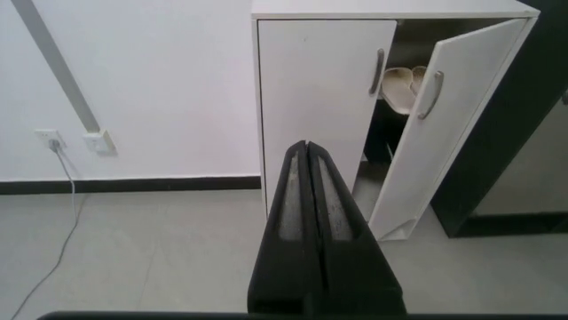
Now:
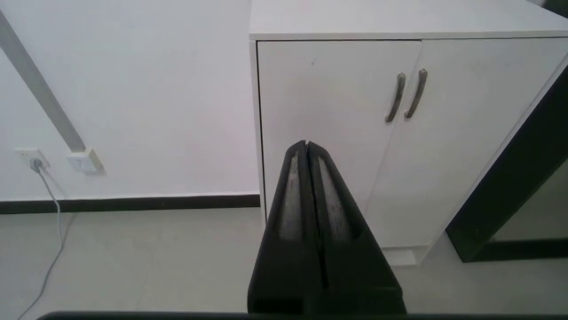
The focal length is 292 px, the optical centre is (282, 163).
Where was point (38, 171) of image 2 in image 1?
[56, 151]
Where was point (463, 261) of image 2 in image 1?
[449, 237]
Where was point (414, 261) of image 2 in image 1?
[404, 236]
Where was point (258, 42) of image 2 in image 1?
[259, 20]
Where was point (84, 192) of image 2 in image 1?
[97, 173]
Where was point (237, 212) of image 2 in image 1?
[238, 193]
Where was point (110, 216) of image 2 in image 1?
[120, 196]
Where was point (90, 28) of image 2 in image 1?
[109, 16]
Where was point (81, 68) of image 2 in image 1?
[100, 53]
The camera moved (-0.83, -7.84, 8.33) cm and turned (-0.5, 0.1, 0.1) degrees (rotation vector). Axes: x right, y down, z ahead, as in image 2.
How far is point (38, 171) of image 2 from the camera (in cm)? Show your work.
Same point in image 1: (56, 151)
Lens distortion: small
Without the rotation = (56, 151) rotated by (0.5, -0.1, -0.1) degrees = (55, 149)
Disparity in y = 149 − 171 = -22 px
Pixels from centre = 149 − 163 = -14 px
Depth = (focal length × move down − pixels from centre × move ahead) ÷ disparity = (292 × (-7.84) − (-14) × 8.33) ÷ (-22) = (-2289.28 − (-116.62)) ÷ (-22) = -2172.66 ÷ (-22) = 98.8 cm
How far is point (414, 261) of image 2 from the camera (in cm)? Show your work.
Same point in image 1: (404, 236)
Lens distortion: small
Without the rotation = (404, 236) rotated by (0.5, -0.1, -0.1) degrees = (403, 233)
Disparity in y = 233 − 261 = -28 px
Pixels from centre = 233 − 163 = 70 px
Depth = (focal length × move down − pixels from centre × move ahead) ÷ disparity = (292 × (-7.84) − 70 × 8.33) ÷ (-28) = (-2289.28 − 583.1) ÷ (-28) = -2872.38 ÷ (-28) = 102.6 cm
